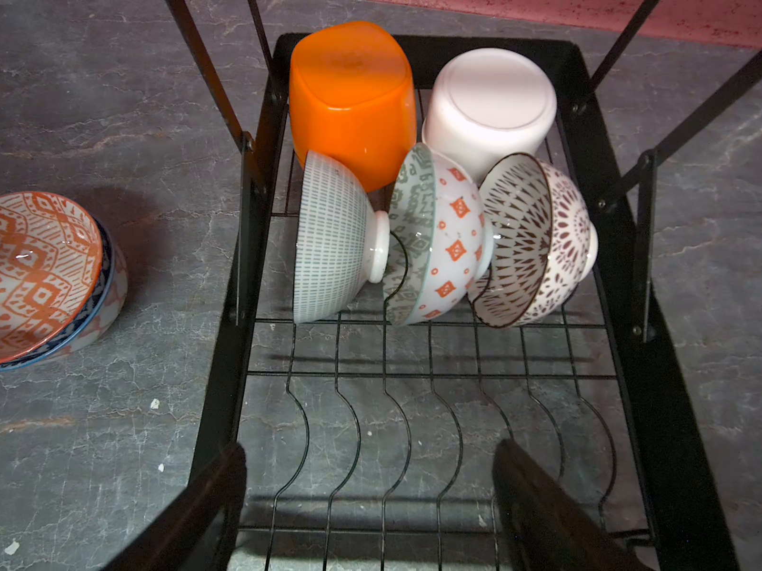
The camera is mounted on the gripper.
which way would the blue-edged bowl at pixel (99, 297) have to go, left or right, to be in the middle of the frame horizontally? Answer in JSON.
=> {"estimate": "right"}
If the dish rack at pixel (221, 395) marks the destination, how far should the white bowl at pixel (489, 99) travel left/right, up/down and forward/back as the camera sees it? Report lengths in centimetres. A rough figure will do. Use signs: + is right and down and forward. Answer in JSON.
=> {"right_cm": -19, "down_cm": 20, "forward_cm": -6}
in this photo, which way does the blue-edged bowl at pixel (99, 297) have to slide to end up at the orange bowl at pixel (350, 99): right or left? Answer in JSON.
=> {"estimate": "right"}
